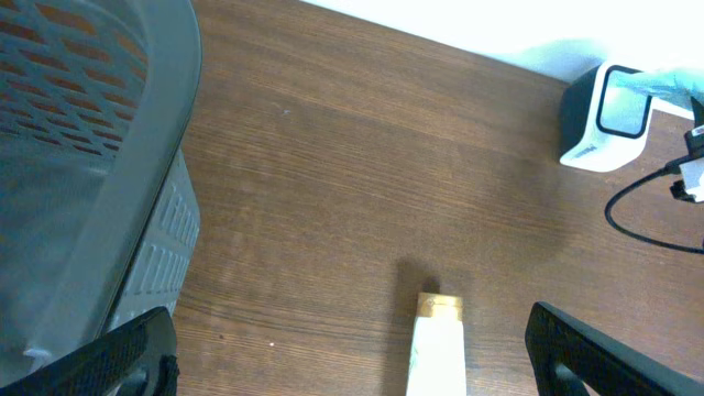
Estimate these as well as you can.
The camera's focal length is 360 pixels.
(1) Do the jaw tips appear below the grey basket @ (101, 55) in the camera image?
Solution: Yes.
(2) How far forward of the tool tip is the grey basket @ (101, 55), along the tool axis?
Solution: About 15.1 centimeters along the axis.
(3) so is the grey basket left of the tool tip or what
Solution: yes
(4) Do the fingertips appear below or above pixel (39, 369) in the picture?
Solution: The fingertips appear above pixel (39, 369) in the picture.
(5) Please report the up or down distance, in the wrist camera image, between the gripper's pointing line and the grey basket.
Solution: 5.7 centimeters up in the wrist view.
